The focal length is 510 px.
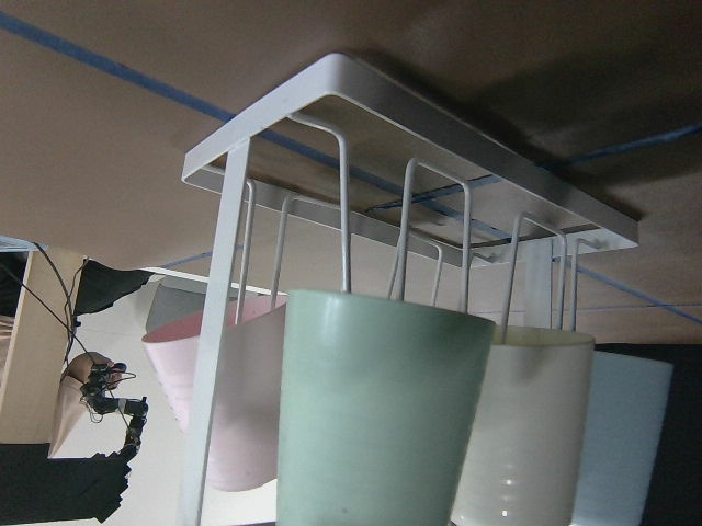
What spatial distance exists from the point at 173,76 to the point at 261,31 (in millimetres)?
49

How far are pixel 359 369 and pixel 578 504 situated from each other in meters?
0.16

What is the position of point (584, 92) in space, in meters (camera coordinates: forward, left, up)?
(0.179, -0.082, 0.061)

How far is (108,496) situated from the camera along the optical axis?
109.0cm

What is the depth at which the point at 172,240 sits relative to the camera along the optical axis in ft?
1.49

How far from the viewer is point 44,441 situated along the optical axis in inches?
40.67

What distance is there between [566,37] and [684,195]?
5.94 inches

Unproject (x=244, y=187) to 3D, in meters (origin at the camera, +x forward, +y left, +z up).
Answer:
(0.205, 0.043, 0.031)

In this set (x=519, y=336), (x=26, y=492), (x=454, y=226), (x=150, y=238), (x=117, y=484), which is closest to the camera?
(x=519, y=336)

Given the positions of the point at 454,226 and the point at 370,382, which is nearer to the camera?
the point at 370,382

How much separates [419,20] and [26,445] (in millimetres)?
1171

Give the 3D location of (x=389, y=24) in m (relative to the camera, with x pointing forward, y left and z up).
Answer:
(0.154, -0.012, 0.073)

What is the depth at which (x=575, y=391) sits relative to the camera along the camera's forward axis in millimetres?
206

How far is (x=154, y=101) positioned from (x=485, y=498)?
21.0 centimetres

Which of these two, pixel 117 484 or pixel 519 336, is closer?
pixel 519 336

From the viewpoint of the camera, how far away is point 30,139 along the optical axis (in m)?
0.27

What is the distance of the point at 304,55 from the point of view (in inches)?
6.81

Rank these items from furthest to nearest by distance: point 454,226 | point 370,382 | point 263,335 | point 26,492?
point 26,492 → point 454,226 → point 263,335 → point 370,382

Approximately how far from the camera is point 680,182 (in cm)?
24.3

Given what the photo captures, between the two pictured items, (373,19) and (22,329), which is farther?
(22,329)

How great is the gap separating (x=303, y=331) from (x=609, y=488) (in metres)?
0.17

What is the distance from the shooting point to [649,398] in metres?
0.24

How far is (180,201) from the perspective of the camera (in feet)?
1.12
